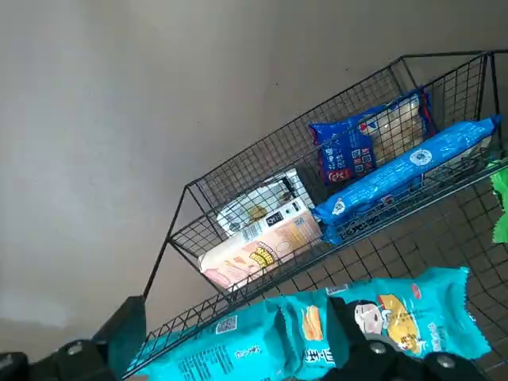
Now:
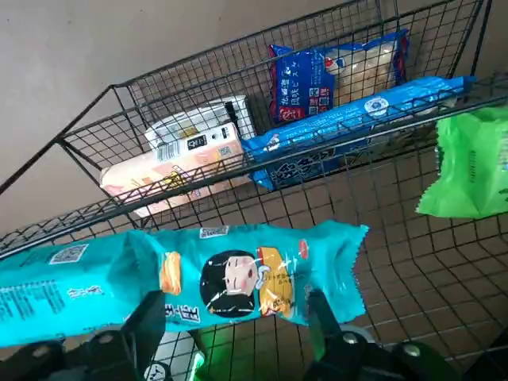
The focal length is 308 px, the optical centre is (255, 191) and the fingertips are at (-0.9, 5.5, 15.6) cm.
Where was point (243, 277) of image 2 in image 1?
[370, 321]
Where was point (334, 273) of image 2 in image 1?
[448, 310]
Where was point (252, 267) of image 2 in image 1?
[376, 312]
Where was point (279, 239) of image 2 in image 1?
[393, 287]
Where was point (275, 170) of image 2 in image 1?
[345, 229]
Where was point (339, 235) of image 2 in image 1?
[443, 278]
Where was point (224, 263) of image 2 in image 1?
[353, 311]
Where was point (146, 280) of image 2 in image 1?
[291, 334]
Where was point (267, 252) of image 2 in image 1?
[386, 298]
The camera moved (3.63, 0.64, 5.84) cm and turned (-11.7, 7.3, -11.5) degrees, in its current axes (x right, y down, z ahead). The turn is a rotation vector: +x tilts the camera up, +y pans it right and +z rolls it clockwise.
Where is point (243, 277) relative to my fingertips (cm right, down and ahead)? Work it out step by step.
Match in image 1: (370, 321)
Lens distortion: small
Without the rotation = (370, 321) rotated by (11.7, -7.3, 11.5) degrees = (302, 264)
Parallax in x = 302 - 243 = 59 px
Pixels from centre = 302 - 255 = 47 px
Depth = (focal length * move right - pixels from centre * move ahead) / parallax = (308 * 3.63 - 47 * 5.84) / 59 = (1118.04 - 274.48) / 59 = 843.56 / 59 = 14.3 cm
Right of the camera = (x - centre x) * depth / focal length = (243 - 255) * 14.3 / 308 = -0.6 cm
Down from the camera = (y - centre y) * depth / focal length = (277 - 191) * 14.3 / 308 = 4.0 cm
Offset = (right, down, depth) - fingertips = (-0.6, 4.0, 14.3) - (-0.9, 5.5, 15.6) = (0.3, -1.5, -1.3) cm
Between the fingers? maybe
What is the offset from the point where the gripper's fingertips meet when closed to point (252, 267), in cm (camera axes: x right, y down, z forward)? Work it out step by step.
Match in image 1: (376, 312)
Lens distortion: small
Without the rotation = (376, 312) rotated by (11.7, -7.3, 11.5) degrees = (309, 257)
Parallax in x = 309 - 252 = 57 px
Pixels from centre = 309 - 255 = 54 px
Depth = (focal length * move right - pixels from centre * move ahead) / parallax = (308 * 3.63 - 54 * 5.84) / 57 = (1118.04 - 315.36) / 57 = 802.68 / 57 = 14.1 cm
Right of the camera = (x - centre x) * depth / focal length = (252 - 255) * 14.1 / 308 = -0.1 cm
Down from the camera = (y - centre y) * depth / focal length = (267 - 191) * 14.1 / 308 = 3.5 cm
Offset = (right, down, depth) - fingertips = (-0.1, 3.5, 14.1) - (-0.9, 5.5, 15.6) = (0.8, -2.0, -1.5) cm
Between the fingers? no
